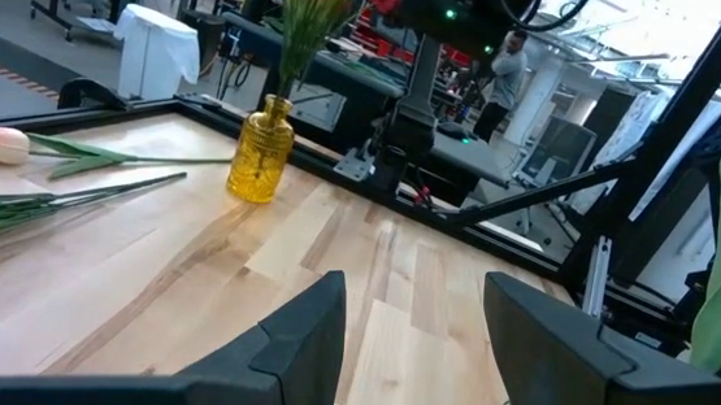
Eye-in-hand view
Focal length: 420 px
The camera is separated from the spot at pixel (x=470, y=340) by 437 mm.
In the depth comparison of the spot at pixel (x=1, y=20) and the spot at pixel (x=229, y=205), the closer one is the spot at pixel (x=229, y=205).
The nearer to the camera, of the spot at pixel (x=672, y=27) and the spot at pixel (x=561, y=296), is the spot at pixel (x=561, y=296).
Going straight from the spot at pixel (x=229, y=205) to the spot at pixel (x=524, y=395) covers 457 mm.
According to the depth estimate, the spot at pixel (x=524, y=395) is 82 mm from the camera.
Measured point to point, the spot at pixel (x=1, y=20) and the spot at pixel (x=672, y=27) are 5717 mm apart.
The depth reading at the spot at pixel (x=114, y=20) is 4111 mm.
